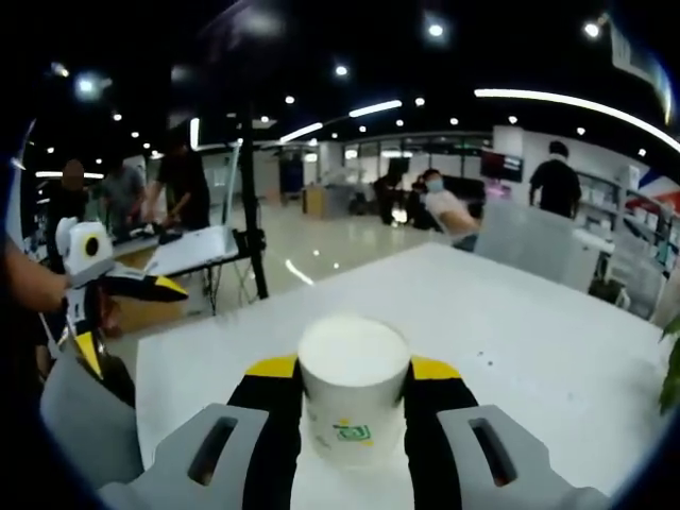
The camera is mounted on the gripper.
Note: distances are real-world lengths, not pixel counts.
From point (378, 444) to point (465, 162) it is 5.71 m.
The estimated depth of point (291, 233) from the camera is 4.29 m.
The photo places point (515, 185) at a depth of 2.21 m.
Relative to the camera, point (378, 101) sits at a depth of 3.88 m.
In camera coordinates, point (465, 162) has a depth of 4.50 m.
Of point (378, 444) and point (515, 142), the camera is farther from point (515, 142).
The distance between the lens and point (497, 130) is 3.49 m.
